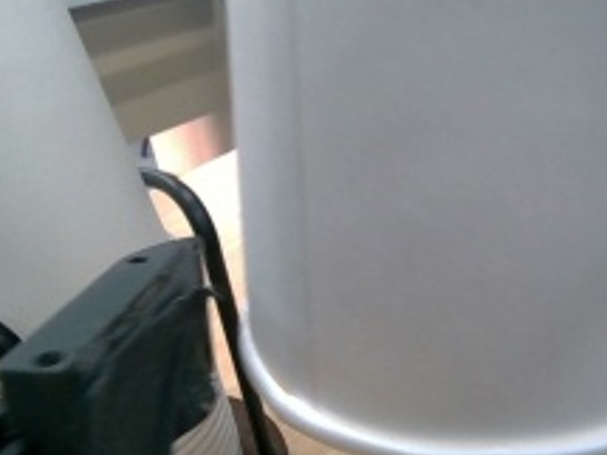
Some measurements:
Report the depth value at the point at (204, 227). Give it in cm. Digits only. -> 20.1
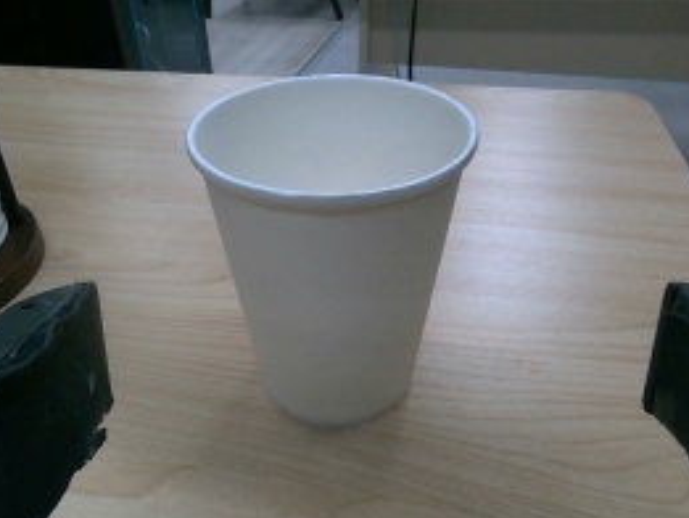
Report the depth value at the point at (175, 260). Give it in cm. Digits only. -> 25.5
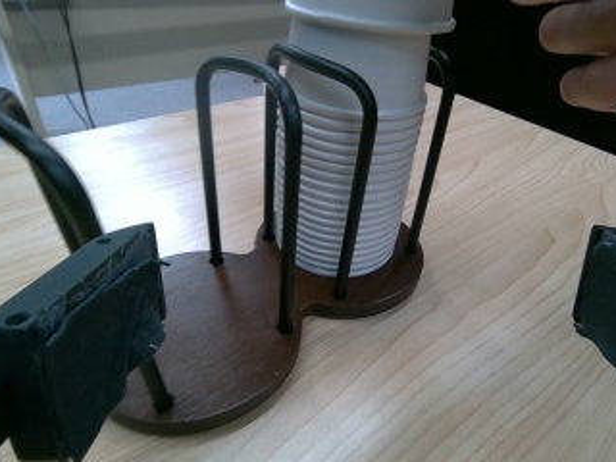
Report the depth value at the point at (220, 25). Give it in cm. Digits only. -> 148.5
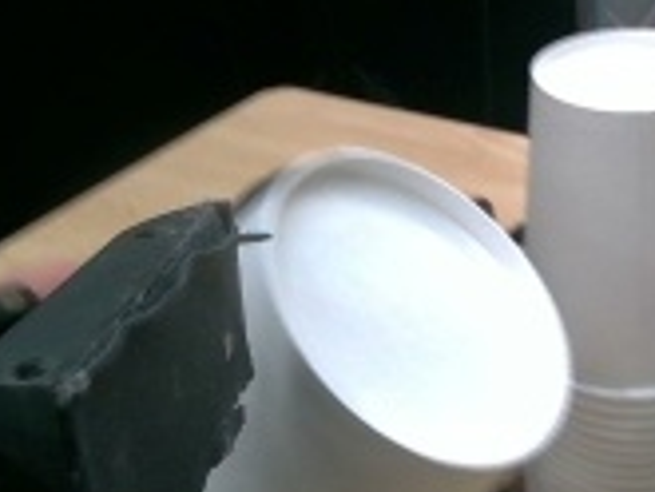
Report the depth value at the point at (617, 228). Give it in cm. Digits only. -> 21.8
